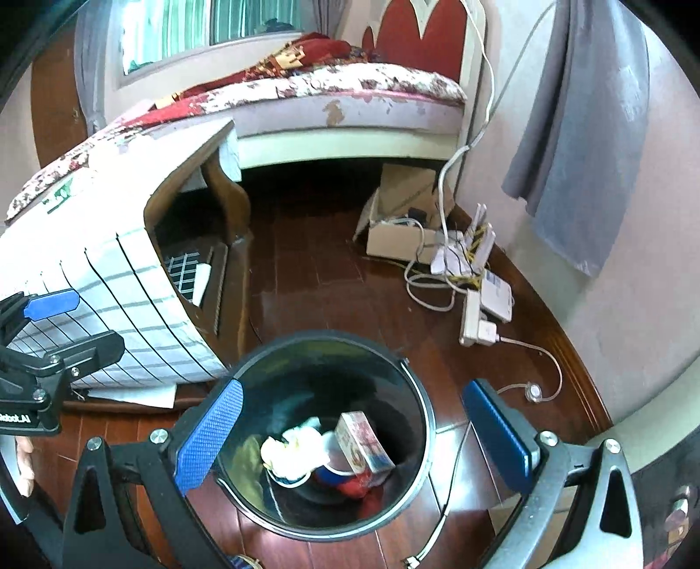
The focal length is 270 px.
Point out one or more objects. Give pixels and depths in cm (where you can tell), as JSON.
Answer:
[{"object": "round black trash bin", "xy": [420, 394], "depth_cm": 26.7}, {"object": "small carton", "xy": [363, 442], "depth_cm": 32.9}, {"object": "cardboard box", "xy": [403, 219], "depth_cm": 77.8}, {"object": "bed", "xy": [350, 101], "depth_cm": 58.9}, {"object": "white grid-lined cloth", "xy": [110, 280]}]

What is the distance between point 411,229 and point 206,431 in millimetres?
721

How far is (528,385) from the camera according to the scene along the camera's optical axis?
50.6cm

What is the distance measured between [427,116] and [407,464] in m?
0.868

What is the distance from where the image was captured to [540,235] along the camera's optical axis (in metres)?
0.396

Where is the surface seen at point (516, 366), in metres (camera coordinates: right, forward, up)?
(0.395, 0.549, -0.156)

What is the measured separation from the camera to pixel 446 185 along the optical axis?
75.9 centimetres

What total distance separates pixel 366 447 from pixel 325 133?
2.472 ft

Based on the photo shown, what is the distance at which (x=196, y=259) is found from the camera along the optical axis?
25.60 inches

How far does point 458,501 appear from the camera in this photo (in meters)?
0.360

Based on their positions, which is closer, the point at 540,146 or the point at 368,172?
the point at 540,146

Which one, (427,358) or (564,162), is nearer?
(564,162)

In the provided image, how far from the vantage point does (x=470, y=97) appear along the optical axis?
62.0 centimetres

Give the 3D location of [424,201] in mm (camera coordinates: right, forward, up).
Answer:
(258, 891, 354)

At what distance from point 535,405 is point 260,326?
26.52 inches

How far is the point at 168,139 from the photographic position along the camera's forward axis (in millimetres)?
399

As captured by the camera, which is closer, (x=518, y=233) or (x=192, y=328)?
(x=192, y=328)

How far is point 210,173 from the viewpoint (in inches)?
20.81
